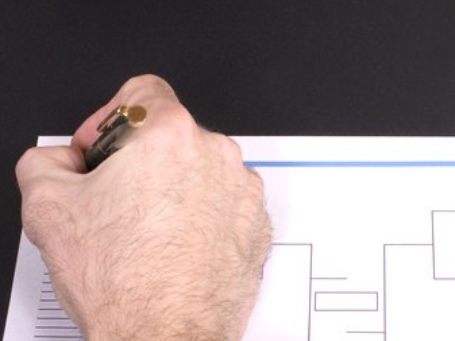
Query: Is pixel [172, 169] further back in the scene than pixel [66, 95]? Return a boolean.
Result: false
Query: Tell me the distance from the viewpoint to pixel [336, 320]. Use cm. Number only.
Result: 40.8
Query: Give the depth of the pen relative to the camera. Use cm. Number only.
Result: 37.4
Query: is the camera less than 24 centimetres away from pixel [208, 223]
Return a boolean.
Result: false
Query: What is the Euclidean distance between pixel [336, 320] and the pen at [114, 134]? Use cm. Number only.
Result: 11.8
